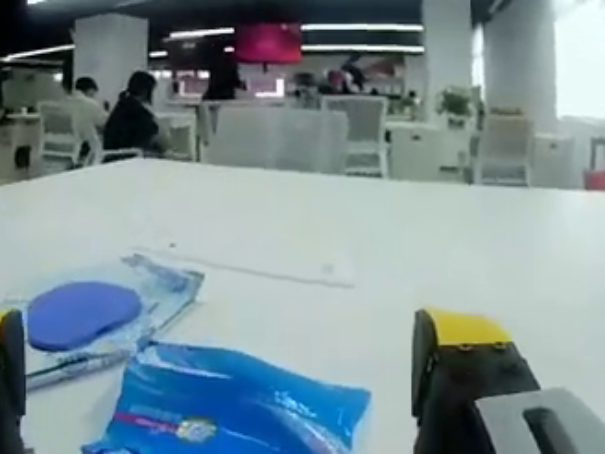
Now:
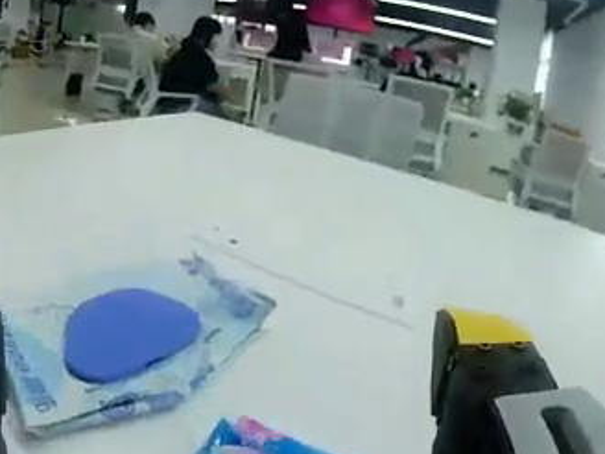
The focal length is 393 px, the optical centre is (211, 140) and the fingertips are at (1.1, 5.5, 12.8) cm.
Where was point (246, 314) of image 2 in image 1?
[181, 288]
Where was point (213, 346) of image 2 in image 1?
[154, 315]
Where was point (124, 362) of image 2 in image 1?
[77, 332]
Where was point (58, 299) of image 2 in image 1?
[18, 296]
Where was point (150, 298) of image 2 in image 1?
[97, 286]
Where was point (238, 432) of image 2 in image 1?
[168, 354]
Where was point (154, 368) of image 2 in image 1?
[104, 335]
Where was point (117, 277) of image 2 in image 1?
[67, 275]
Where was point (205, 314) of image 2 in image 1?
[146, 294]
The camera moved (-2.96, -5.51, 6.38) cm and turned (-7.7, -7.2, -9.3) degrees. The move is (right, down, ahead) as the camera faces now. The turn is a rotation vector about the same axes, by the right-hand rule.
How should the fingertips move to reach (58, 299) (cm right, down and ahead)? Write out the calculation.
Same point in image 1: (18, 296)
Lens distortion: significant, but it mostly cancels in the depth
Without the rotation = (18, 296) rotated by (7.7, 7.2, 9.3) degrees = (65, 205)
Parallax in y = 205 − 299 = -94 px
Pixels from centre = 205 − 140 = 65 px
Depth = (focal length × move down − pixels from centre × move ahead) ÷ parallax = (393 × (-5.51) − 65 × 6.38) ÷ (-94) = (-2165.43 − 414.7) ÷ (-94) = -2580.13 ÷ (-94) = 27.4 cm
Right of the camera ≈ -12.1 cm
Down from the camera ≈ 12.6 cm
From the fingertips = (right, down, depth) − fingertips = (-12.1, 12.6, 27.4) − (1.1, 5.5, 12.8) = (-13.2, 7.1, 14.6) cm
Between the fingers? no
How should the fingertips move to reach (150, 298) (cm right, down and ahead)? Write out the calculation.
Same point in image 1: (97, 286)
Lens distortion: significant, but it mostly cancels in the depth
Without the rotation = (97, 286) rotated by (7.7, 7.2, 9.3) degrees = (136, 210)
Parallax in y = 210 − 298 = -88 px
Pixels from centre = 210 − 140 = 70 px
Depth = (focal length × move down − pixels from centre × move ahead) ÷ parallax = (393 × (-5.51) − 70 × 6.38) ÷ (-88) = (-2165.43 − 446.6) ÷ (-88) = -2612.03 ÷ (-88) = 29.7 cm
Right of the camera ≈ -5.0 cm
Down from the camera ≈ 12.8 cm
From the fingertips = (right, down, depth) − fingertips = (-5.0, 12.8, 29.7) − (1.1, 5.5, 12.8) = (-6.1, 7.3, 16.9) cm
Between the fingers? no
